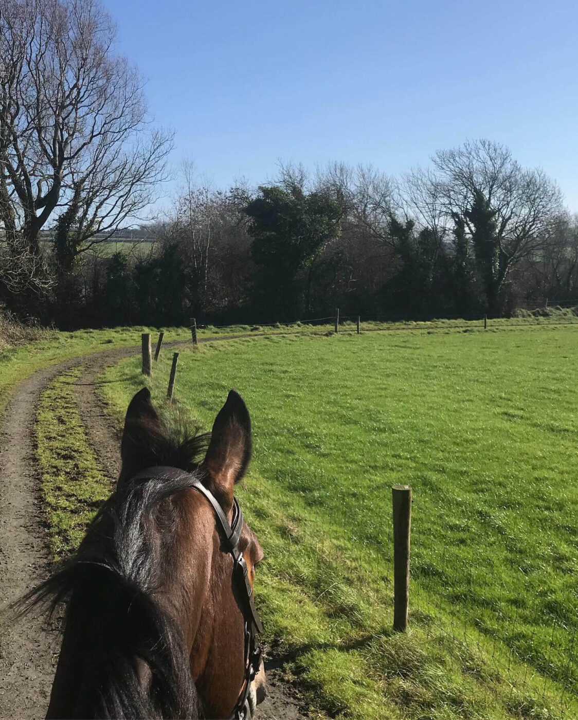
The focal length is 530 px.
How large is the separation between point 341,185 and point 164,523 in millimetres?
45109

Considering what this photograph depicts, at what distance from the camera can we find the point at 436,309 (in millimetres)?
41156

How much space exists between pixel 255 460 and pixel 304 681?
5.89 metres

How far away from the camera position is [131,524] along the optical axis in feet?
4.43

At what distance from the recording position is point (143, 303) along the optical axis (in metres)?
31.8

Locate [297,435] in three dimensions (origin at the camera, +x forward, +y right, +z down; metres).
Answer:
(11.26, 0.19, 1.59)

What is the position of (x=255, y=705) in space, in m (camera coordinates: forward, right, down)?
(1.82, -0.11, 1.18)

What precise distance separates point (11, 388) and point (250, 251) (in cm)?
2463

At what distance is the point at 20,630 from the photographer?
164 inches

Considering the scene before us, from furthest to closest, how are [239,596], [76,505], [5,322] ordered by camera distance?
1. [5,322]
2. [76,505]
3. [239,596]

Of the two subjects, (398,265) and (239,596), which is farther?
(398,265)

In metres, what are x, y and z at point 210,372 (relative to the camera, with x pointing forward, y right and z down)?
(17.81, -2.63, 0.40)

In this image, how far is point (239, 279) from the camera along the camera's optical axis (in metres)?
35.9

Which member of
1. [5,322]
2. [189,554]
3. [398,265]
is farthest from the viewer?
[398,265]

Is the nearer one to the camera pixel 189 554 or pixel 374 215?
pixel 189 554

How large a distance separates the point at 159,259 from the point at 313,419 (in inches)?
905

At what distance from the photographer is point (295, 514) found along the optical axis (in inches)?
287

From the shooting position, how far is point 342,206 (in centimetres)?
3762

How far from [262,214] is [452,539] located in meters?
30.8

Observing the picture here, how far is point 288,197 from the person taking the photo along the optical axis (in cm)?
3503

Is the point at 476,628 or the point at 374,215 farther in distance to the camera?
the point at 374,215

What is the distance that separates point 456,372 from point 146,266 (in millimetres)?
20878

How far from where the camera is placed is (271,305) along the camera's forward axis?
3544 cm
